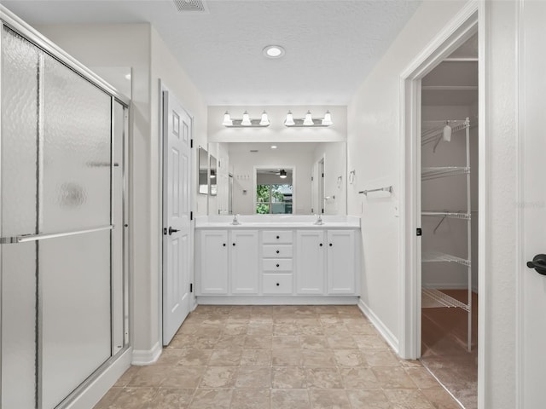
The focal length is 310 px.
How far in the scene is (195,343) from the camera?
243cm

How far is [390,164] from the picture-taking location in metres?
2.39

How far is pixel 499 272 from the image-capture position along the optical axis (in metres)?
1.27

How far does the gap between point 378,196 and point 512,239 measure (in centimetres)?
150

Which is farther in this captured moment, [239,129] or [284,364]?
[239,129]

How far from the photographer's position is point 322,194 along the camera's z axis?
374 centimetres

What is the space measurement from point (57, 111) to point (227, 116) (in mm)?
2380

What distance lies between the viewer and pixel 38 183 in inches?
53.2

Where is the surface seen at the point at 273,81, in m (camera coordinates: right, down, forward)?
(0.00, -1.23, 3.05)

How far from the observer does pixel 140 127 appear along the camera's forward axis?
82.4 inches

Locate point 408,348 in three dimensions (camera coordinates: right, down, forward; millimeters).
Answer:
(956, 1023, 2170)

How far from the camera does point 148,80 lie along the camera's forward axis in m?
2.09

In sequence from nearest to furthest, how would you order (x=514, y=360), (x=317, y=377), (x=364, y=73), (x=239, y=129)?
1. (x=514, y=360)
2. (x=317, y=377)
3. (x=364, y=73)
4. (x=239, y=129)

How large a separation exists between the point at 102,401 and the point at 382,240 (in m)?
2.22

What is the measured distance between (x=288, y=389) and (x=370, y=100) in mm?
2462

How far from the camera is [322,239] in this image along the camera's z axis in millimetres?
3289

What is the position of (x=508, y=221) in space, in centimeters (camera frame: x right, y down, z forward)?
(94, 7, 122)

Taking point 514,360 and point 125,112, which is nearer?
point 514,360

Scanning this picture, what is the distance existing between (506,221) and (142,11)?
7.67ft

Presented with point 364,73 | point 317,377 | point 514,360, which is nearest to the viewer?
point 514,360

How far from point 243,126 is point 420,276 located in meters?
2.61

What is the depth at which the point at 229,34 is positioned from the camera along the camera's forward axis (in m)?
2.24

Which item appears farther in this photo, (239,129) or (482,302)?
(239,129)
